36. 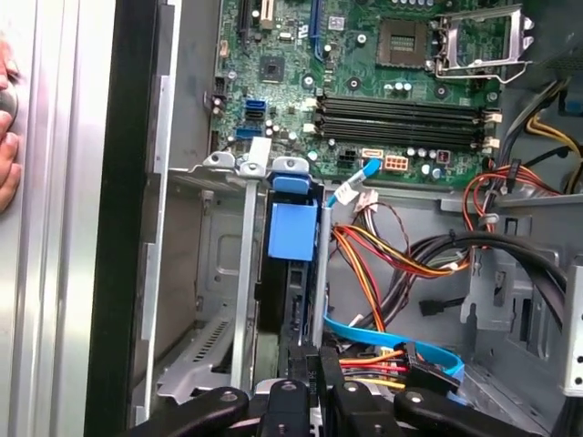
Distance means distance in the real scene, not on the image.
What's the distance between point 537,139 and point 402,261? 189 millimeters.
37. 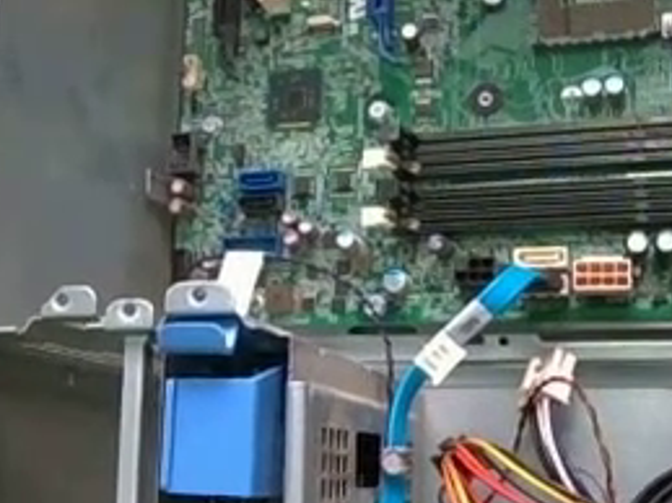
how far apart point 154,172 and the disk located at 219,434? 185 millimeters.
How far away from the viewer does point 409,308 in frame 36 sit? 334 millimeters.
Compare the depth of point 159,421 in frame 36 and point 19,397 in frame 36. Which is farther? Point 19,397 in frame 36.
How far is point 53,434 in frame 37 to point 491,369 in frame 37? 155 millimeters.
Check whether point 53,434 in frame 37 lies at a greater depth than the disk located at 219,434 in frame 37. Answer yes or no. Yes.
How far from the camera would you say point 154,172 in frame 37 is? 395 millimeters.
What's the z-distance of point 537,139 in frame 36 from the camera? 323 millimeters.
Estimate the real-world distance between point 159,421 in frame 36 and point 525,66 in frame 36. 346 millimeters.
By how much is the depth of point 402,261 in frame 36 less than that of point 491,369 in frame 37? 112 millimeters.
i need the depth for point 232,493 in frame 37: 226 millimeters.
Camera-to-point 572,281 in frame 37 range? 354 millimeters.
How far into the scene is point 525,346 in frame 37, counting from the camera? 367 millimeters.
